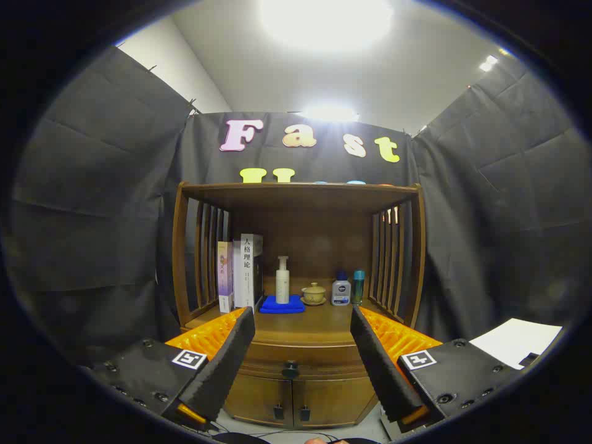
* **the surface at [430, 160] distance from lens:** 49 in
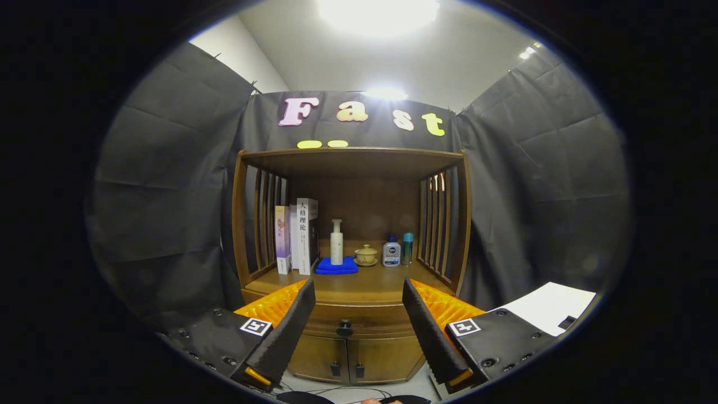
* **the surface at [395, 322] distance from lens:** 14 in
